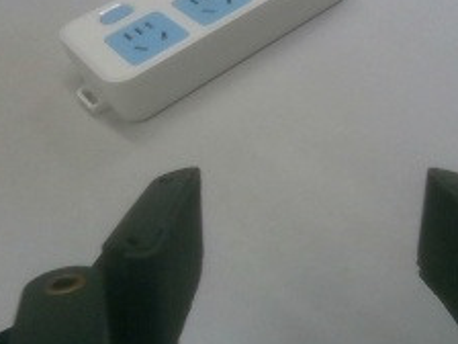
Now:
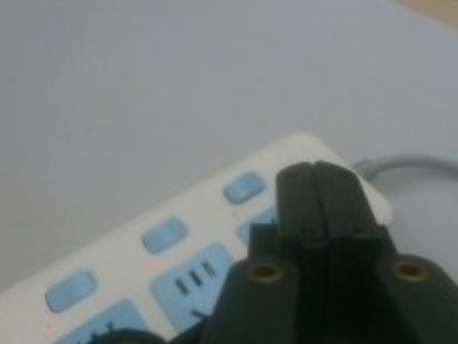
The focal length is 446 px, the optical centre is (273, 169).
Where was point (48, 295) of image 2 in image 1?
[100, 18]
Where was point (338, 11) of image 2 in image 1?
out of view
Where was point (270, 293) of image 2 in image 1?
on the gripper
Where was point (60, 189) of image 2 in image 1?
[100, 1]
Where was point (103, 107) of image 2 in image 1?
out of view
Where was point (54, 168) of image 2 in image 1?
out of view
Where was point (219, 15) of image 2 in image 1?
out of view
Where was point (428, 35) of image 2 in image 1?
out of view
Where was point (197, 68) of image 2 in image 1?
out of view
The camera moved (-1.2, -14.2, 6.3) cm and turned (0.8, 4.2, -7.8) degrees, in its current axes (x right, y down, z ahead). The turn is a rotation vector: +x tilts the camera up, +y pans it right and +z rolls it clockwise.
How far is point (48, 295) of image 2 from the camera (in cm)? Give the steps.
Match in image 1: (100, 18)
Lens distortion: small
With the camera's turn undone = (100, 18) rotated by (-0.8, -4.2, 7.8) degrees = (85, -4)
Disparity in y = -4 - 295 = -299 px
Pixels from centre = -4 - 169 = -173 px
Depth = (focal length * move down - pixels from centre * move ahead) / disparity = (446 * (-14.2) - (-173) * 6.3) / (-299) = (-6333.2 - (-1089.9)) / (-299) = -5243.3 / (-299) = 17.5 cm
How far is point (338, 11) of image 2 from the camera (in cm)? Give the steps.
Match in image 1: out of view, so can't triangulate
Estimated depth: about 36.2 cm
